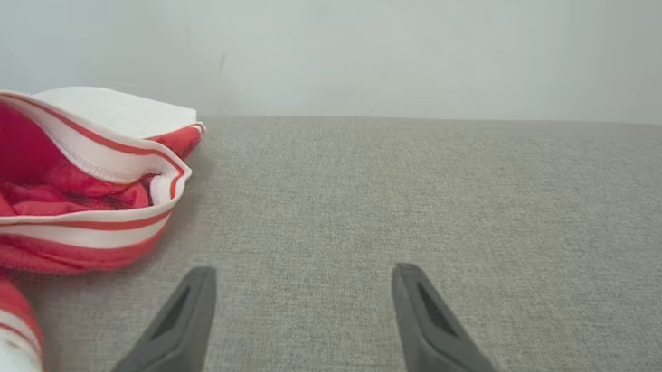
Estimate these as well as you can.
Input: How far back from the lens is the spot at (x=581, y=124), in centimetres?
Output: 37.5
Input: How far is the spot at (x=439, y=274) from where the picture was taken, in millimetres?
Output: 190
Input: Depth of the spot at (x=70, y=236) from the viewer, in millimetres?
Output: 162
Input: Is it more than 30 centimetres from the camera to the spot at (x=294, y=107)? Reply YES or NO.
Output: YES
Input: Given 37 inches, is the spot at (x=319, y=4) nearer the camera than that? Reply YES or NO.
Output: YES
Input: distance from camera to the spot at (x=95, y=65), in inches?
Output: 20.5
